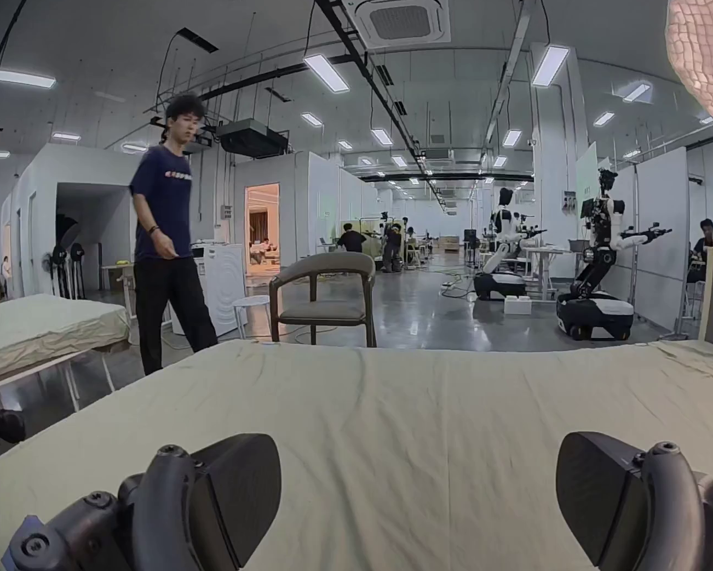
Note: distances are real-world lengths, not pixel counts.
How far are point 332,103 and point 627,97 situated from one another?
7.479 m

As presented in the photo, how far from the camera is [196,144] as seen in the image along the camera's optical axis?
263.67 inches

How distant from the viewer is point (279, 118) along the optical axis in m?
7.333

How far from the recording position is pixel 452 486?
1.293 feet

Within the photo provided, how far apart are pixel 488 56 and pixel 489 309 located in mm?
5650

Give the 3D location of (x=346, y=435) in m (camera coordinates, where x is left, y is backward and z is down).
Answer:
(0.027, -0.559, 0.289)

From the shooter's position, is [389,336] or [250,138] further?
[250,138]

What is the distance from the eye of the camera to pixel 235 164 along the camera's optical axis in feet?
25.818

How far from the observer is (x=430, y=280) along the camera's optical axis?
591.5 cm

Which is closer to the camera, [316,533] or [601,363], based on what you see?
[316,533]

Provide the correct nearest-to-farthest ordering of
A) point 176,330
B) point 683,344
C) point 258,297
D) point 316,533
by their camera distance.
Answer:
point 316,533 → point 683,344 → point 258,297 → point 176,330

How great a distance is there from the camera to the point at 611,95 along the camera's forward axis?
4.577 metres

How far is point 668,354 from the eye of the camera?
649mm

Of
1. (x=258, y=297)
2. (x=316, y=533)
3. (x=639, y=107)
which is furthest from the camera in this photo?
(x=639, y=107)

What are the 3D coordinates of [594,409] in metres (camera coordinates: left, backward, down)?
(-0.515, -0.510, 0.280)

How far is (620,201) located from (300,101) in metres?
7.897

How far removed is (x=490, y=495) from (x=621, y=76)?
8470 millimetres

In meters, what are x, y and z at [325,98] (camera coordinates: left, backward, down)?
(0.993, -7.116, -4.759)

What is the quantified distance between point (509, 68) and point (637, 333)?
508.3 cm

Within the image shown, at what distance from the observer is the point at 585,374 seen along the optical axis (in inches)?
26.65

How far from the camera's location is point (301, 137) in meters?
8.002

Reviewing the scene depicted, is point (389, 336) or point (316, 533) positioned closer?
point (316, 533)

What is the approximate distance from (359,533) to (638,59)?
8.201 m
